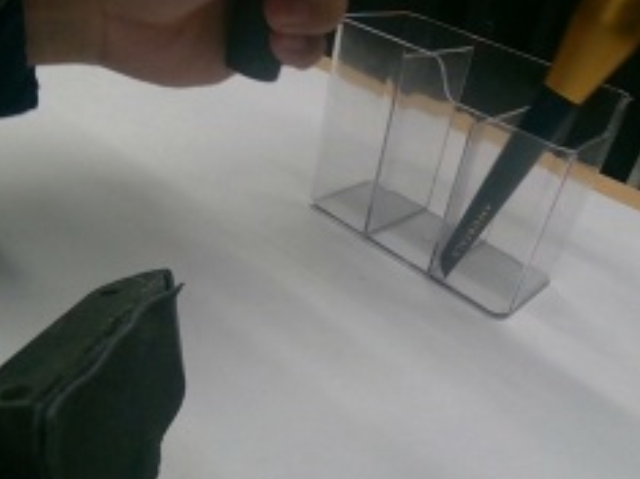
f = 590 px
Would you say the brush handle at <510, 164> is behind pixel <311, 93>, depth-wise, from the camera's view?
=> no
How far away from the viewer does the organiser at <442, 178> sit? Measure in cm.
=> 26.0 centimeters
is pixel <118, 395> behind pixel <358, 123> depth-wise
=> no
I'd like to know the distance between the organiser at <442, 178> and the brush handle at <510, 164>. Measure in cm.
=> 3.4 centimeters
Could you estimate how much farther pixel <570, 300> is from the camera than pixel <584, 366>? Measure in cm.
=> 4.2 centimeters
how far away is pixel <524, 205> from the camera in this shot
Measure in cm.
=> 23.7 centimeters
